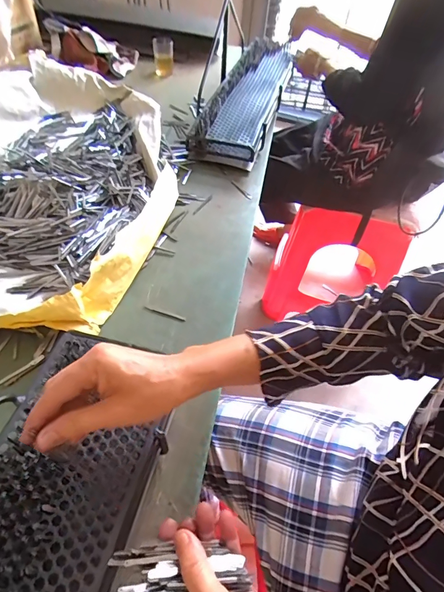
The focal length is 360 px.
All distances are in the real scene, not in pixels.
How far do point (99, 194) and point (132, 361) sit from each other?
1.574ft

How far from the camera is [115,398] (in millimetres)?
271

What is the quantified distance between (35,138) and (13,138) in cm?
5.2

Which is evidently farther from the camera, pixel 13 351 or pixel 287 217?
pixel 287 217

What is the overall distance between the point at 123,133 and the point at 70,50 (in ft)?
1.701

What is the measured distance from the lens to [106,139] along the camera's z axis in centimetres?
79.0

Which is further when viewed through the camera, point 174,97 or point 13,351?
point 174,97

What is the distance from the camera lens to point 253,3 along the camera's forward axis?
1980mm

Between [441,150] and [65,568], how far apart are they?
102.9 centimetres

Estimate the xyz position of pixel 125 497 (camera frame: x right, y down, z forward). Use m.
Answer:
(-0.086, 0.179, 0.315)

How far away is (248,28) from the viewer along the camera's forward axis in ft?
6.715

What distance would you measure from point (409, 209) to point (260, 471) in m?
0.821

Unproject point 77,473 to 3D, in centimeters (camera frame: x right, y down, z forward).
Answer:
(-13.3, 16.3, 32.6)

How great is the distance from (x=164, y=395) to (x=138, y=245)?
13.26 inches

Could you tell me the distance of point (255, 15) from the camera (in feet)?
6.674

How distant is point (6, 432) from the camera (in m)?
0.346

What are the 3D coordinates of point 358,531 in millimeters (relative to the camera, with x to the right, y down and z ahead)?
(134, 231, 348)

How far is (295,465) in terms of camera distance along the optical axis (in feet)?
1.422

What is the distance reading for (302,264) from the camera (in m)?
1.103

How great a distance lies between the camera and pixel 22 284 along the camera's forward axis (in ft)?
1.787

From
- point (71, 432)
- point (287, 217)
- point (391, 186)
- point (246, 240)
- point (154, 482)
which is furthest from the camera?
point (287, 217)

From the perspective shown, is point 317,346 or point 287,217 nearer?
point 317,346

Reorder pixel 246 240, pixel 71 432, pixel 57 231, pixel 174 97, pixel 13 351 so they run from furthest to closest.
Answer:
1. pixel 174 97
2. pixel 246 240
3. pixel 57 231
4. pixel 13 351
5. pixel 71 432
